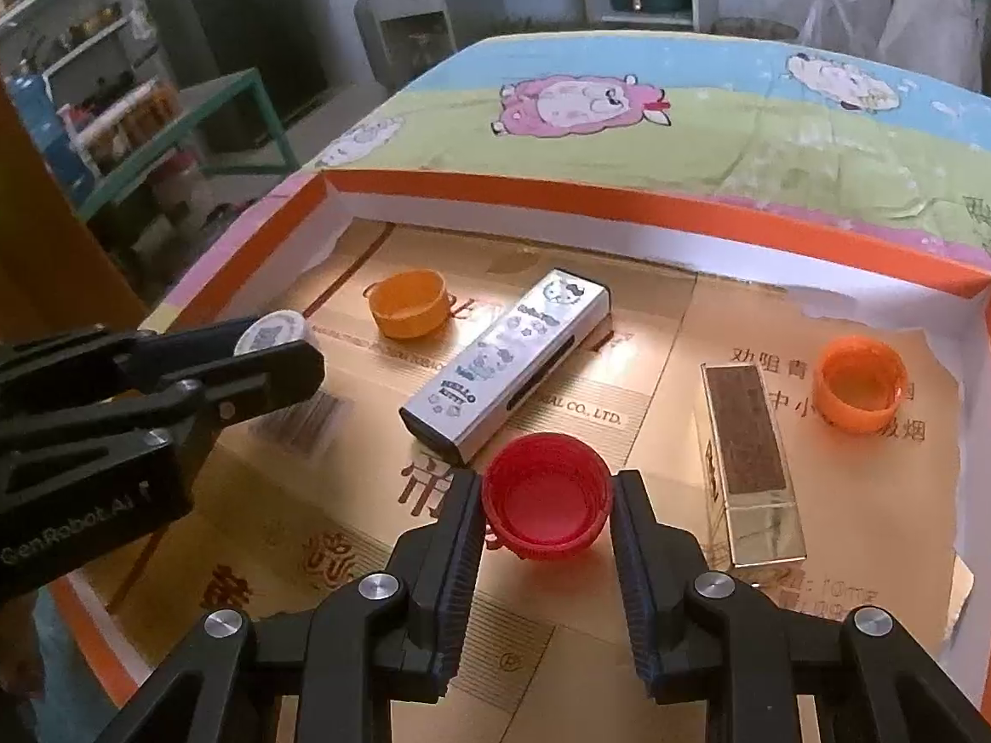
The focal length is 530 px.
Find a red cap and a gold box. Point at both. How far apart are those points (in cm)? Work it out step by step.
Red cap: pixel (546, 505), depth ≈ 11.8 cm
Gold box: pixel (748, 461), depth ≈ 12.0 cm
Difference across the image ≈ 5.0 cm
Depth difference = 12.0 - 11.8 = 0.2 cm
Straight-line distance = √(difference across the image² + depth difference²) = √(5.0² + 0.2²) = 5.0 cm
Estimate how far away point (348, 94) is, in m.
2.302
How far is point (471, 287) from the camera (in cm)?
20.7
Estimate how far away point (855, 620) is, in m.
0.062
